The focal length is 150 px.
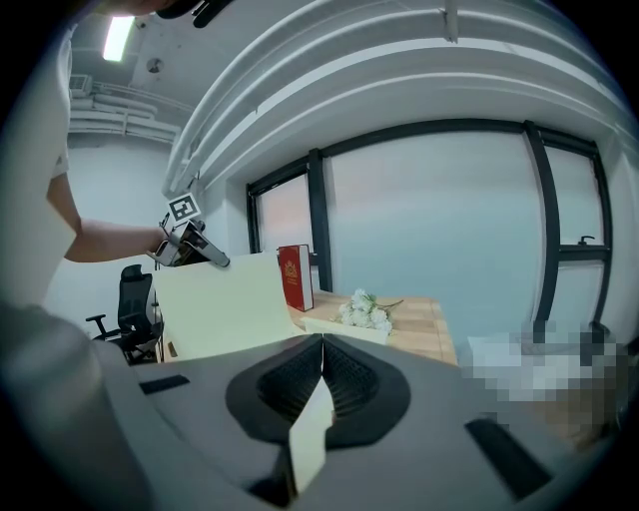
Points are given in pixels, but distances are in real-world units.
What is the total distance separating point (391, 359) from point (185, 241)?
0.39 m

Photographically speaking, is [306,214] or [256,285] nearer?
[256,285]

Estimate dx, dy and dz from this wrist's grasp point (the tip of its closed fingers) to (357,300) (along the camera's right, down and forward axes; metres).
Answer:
(0.116, 0.079, 0.350)

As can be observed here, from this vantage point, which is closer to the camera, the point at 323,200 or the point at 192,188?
the point at 323,200

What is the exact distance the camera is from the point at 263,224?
62.37 inches

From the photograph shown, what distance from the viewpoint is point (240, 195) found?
148.6cm

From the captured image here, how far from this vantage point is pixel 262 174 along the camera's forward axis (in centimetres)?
138.1

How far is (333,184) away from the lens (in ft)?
3.70

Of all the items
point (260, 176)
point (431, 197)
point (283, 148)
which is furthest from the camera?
point (260, 176)

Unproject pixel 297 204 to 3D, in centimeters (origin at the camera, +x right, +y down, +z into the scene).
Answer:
(-23.4, -49.4, 130.8)

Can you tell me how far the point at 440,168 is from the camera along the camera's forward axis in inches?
29.01

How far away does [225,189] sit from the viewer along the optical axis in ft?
4.41

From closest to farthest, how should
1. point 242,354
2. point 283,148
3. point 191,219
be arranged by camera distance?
1. point 242,354
2. point 191,219
3. point 283,148

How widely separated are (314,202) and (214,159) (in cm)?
123.7

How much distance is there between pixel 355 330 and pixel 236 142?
166.3cm

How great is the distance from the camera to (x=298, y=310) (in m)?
0.60

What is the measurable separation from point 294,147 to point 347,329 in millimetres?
1286

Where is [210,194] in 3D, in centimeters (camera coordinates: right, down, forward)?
(-143.1, -82.2, 157.2)

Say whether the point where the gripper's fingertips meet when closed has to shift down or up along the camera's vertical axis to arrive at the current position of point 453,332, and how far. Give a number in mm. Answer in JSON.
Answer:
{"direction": "down", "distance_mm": 466}

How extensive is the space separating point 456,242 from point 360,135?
3.256 ft

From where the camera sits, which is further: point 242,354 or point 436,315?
point 436,315

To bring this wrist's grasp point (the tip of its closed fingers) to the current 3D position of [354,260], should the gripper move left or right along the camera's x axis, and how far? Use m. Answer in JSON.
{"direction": "right", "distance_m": 0.247}

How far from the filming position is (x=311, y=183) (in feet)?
3.68

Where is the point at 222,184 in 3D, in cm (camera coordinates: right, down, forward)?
(-110.7, -82.1, 138.2)

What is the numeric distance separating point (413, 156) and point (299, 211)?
3.266ft

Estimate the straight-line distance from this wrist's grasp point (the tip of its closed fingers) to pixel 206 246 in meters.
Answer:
0.31

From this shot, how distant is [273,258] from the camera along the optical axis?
0.40 metres
